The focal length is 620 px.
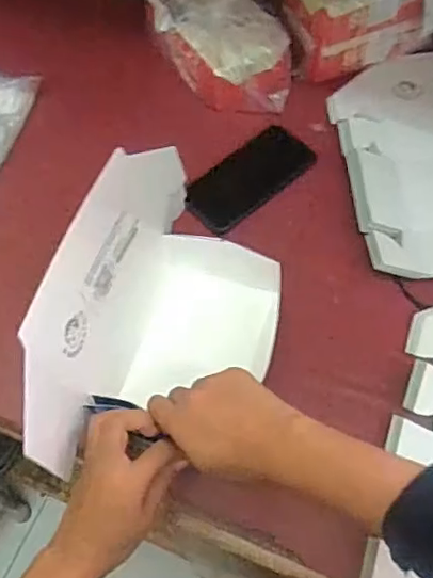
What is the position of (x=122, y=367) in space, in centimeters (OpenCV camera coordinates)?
(-8.8, 7.3, 58.0)

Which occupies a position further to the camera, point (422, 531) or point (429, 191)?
point (429, 191)

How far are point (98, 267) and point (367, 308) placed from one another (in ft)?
0.995

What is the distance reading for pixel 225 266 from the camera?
1.869ft

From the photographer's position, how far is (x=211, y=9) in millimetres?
774

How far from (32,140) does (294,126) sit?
333 millimetres

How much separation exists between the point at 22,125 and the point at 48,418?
1.531ft

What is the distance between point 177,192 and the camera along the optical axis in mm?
597

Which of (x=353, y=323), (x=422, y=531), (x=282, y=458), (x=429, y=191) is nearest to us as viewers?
(x=422, y=531)

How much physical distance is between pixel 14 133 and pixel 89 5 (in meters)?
0.289

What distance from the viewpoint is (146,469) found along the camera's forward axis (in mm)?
482

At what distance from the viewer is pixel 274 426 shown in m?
0.449

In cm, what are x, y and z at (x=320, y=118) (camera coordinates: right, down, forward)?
(13.3, -21.7, 79.1)

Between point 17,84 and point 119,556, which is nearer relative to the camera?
point 119,556

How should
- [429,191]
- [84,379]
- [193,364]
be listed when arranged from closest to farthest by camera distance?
[84,379], [193,364], [429,191]

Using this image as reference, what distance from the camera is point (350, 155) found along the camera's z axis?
73.2cm

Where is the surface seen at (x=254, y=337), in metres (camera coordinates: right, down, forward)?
(0.034, 0.044, 0.561)

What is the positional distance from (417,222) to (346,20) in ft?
0.837

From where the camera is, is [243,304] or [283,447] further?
[243,304]

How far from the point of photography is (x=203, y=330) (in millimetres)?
576

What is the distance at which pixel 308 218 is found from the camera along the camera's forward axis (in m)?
0.707

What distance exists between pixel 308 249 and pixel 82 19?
0.521 metres

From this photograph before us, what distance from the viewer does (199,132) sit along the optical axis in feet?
2.640
